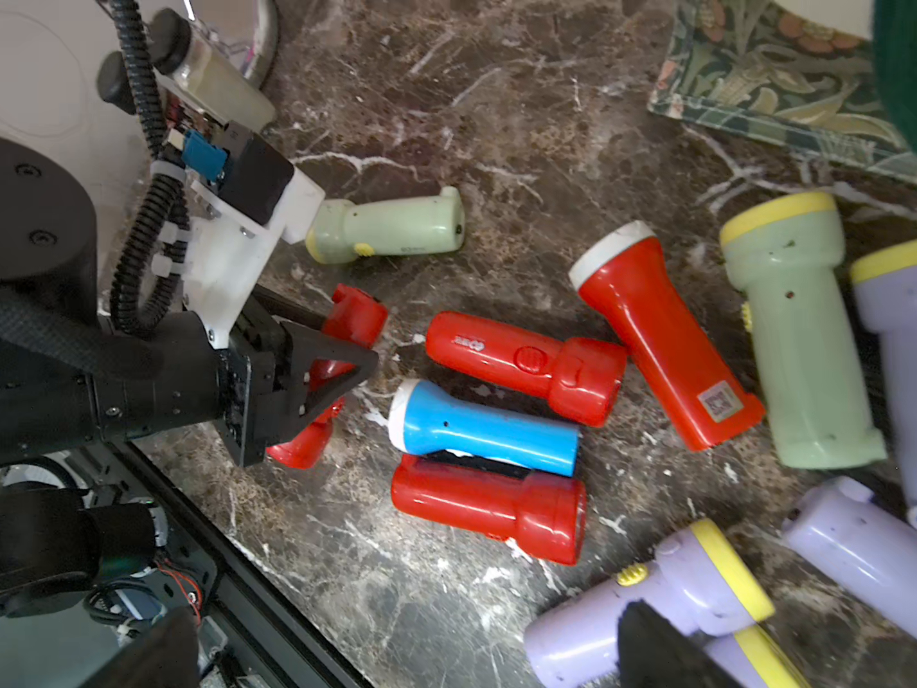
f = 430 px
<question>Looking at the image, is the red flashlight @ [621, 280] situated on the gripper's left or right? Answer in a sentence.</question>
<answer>Aligning the TCP with the red flashlight @ [621, 280] requires a shift to the right.</answer>
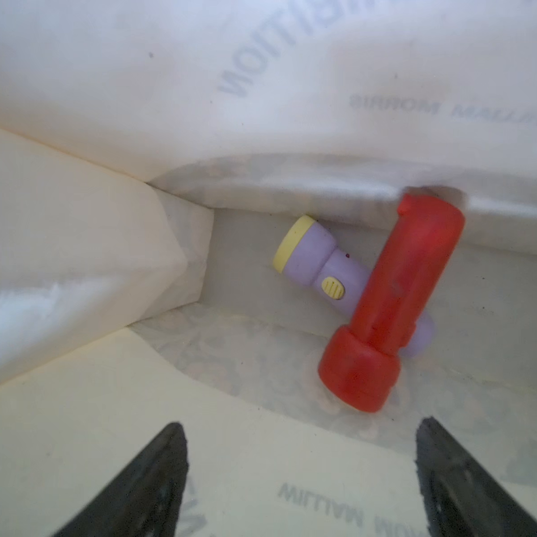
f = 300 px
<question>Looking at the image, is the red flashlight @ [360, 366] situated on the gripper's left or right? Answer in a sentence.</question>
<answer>Aligning the TCP with the red flashlight @ [360, 366] requires a shift to the right.</answer>
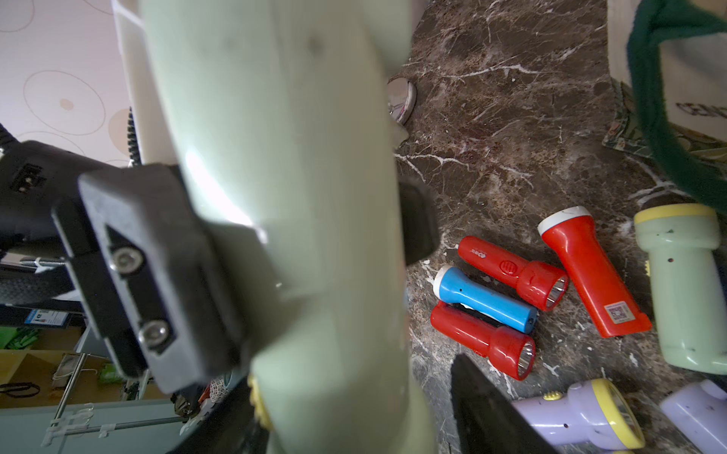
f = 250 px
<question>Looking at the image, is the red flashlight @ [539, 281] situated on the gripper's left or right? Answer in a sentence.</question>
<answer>Aligning the TCP with the red flashlight @ [539, 281] requires a shift to the right.</answer>
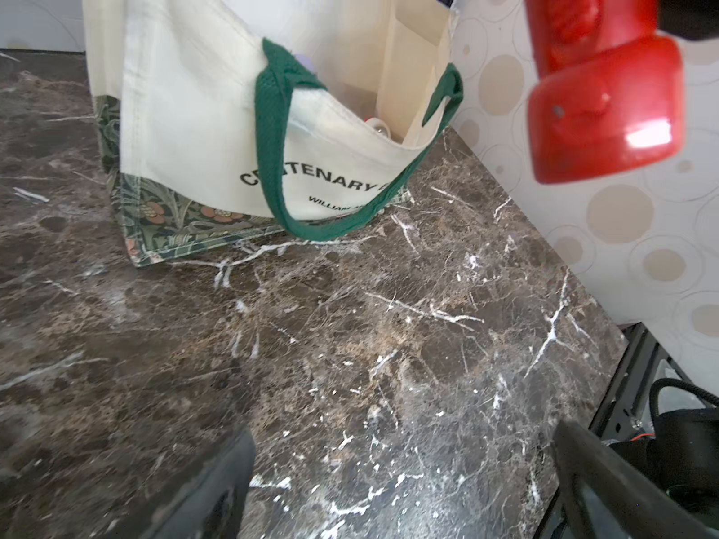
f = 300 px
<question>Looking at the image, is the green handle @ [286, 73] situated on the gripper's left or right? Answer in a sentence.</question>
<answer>Aligning the TCP with the green handle @ [286, 73] requires a shift to the left.</answer>
